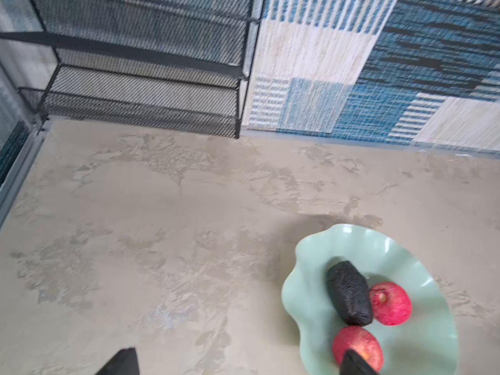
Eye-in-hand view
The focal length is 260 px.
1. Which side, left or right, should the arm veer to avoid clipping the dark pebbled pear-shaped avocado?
Left
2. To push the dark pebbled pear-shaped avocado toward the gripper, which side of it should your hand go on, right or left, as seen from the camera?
Right
